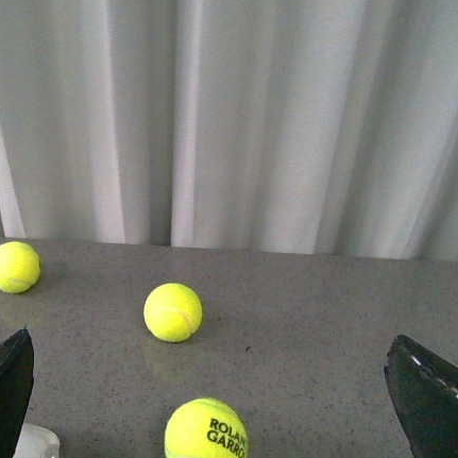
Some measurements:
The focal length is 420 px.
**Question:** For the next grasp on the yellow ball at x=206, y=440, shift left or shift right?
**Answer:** right

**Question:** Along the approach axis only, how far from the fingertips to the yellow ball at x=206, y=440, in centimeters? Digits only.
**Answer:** 13.1

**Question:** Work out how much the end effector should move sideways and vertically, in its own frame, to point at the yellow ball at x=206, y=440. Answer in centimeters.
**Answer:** right 2.1, down 21.9

